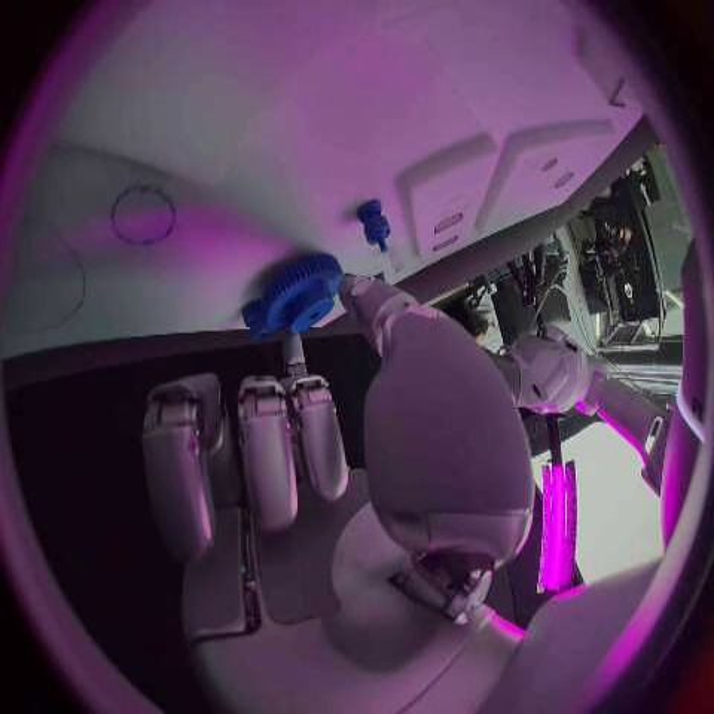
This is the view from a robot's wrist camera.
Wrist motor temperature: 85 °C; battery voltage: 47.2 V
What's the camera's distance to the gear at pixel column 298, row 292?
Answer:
12cm.
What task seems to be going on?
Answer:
The robot hand seems to be picking up or placing a blue gear on a pale surface.
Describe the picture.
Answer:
A fisheye view shows a grey robot hand holding a toothed blue part by a pale surface, with purple-tinted light and equipment in the background.
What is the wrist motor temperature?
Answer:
85 °C
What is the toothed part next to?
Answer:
It is next to the tip of the robot hand's thumb.
